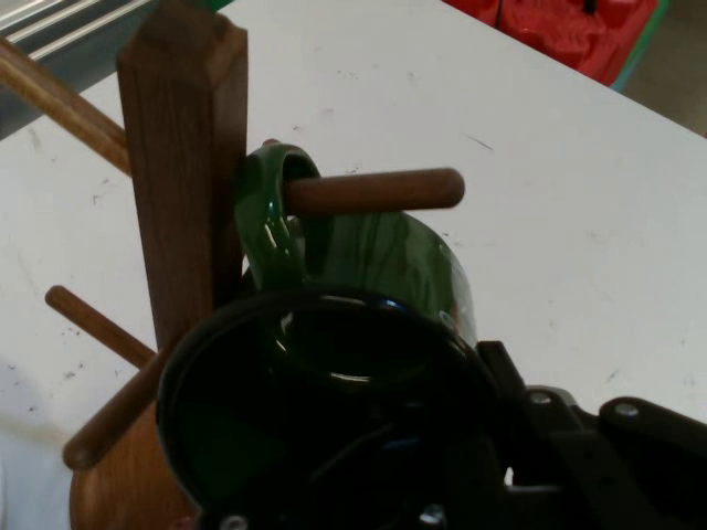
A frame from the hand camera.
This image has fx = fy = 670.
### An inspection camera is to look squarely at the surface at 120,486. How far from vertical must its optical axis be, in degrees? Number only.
4

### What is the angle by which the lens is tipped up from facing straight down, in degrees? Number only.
37

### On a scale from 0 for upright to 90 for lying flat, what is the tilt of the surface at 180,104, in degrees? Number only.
2

